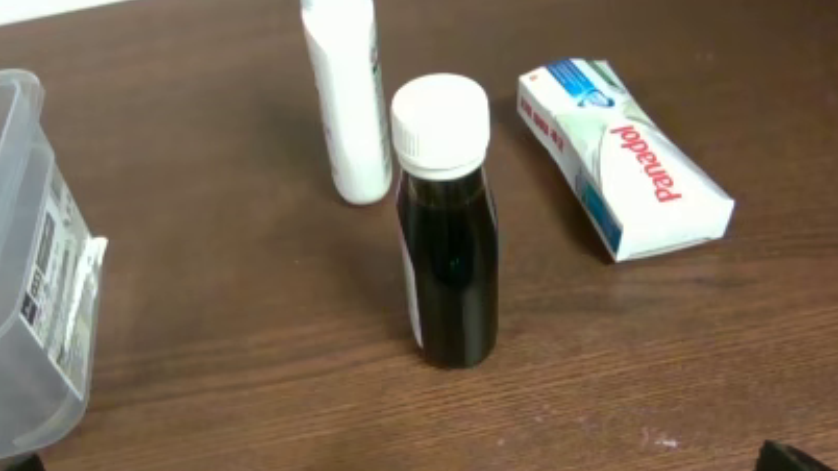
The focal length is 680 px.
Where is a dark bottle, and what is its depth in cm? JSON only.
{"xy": [438, 105], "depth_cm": 20.6}
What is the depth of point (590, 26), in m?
0.45
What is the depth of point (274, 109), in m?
0.42
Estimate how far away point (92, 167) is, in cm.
39.7
